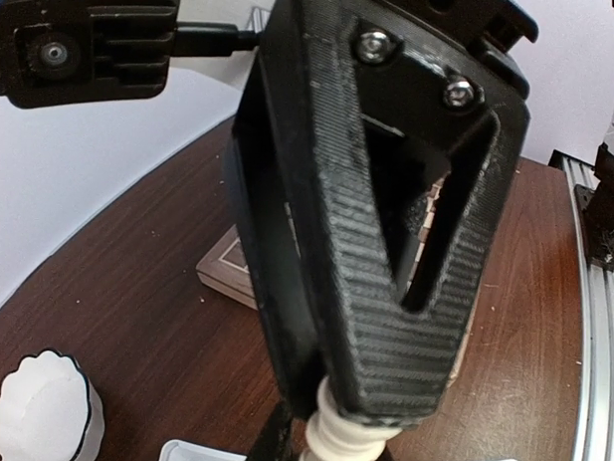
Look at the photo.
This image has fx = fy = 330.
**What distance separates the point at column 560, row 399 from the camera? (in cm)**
23.0 centimeters

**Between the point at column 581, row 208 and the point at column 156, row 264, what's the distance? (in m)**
0.639 meters

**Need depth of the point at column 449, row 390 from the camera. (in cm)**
26.0 centimeters

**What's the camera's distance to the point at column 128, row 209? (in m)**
0.487 meters

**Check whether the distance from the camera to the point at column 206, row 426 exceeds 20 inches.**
no

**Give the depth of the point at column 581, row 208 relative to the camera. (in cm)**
41.5 centimeters

